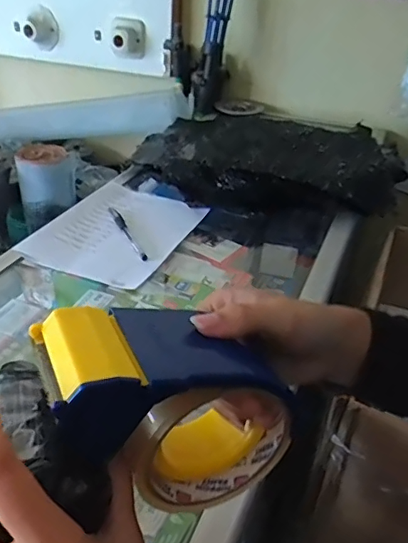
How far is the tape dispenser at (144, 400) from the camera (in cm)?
26.4
